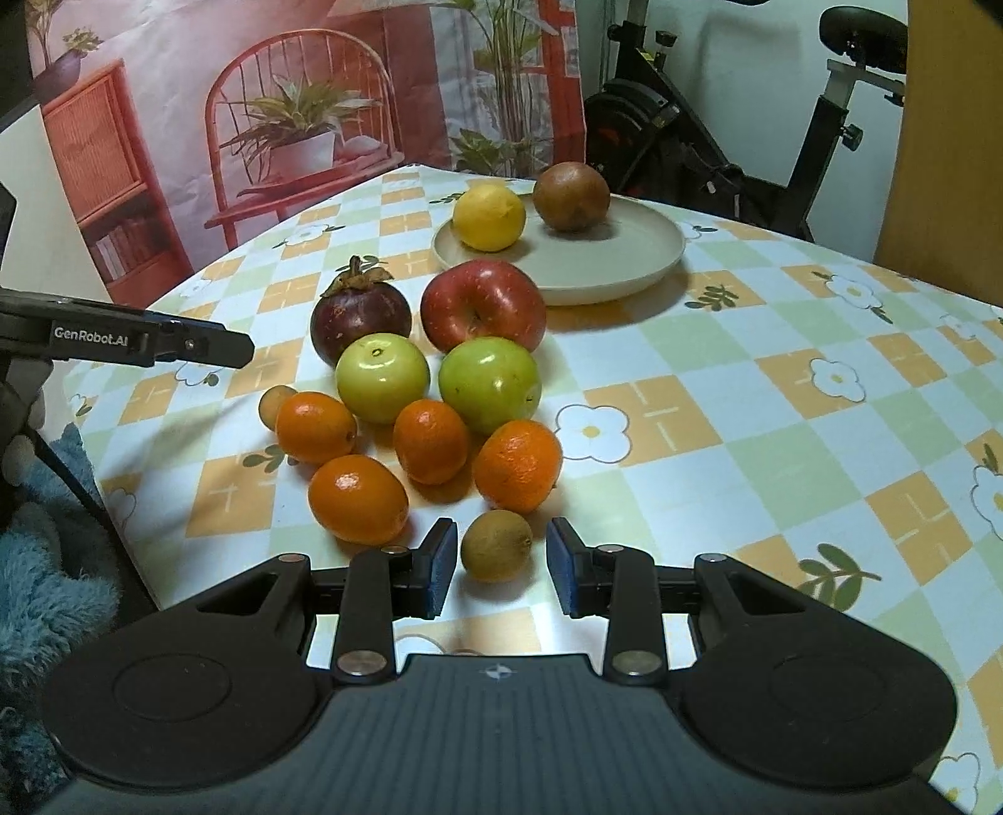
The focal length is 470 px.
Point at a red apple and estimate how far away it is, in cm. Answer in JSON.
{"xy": [481, 306], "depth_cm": 22.9}
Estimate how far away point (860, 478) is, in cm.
17.7
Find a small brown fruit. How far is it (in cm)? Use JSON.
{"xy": [496, 544], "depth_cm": 15.0}
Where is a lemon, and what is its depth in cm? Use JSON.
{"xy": [489, 216], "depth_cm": 32.8}
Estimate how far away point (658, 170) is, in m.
1.03
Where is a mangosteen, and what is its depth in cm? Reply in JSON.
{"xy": [360, 310], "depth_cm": 23.9}
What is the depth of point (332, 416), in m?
0.21
